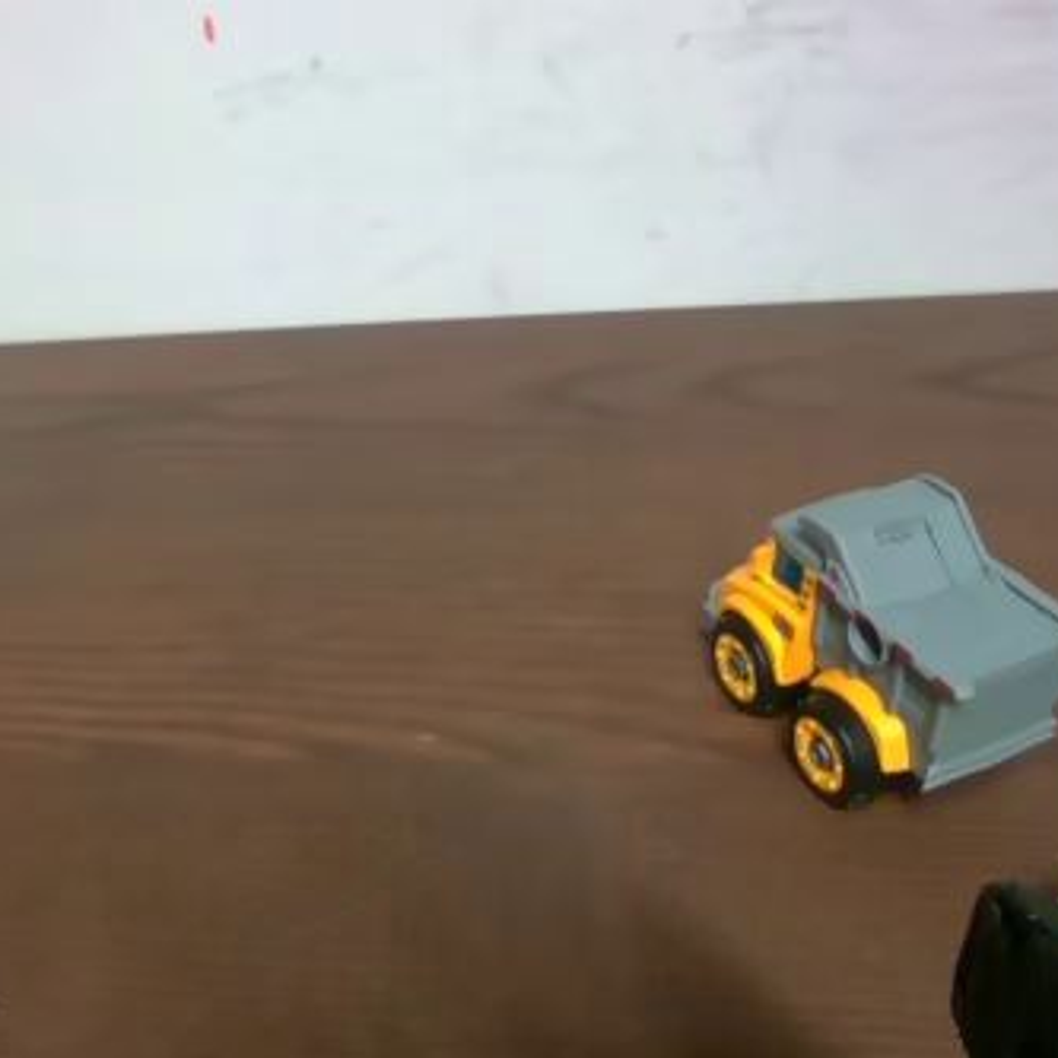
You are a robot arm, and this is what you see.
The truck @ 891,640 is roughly 3.5 in across.
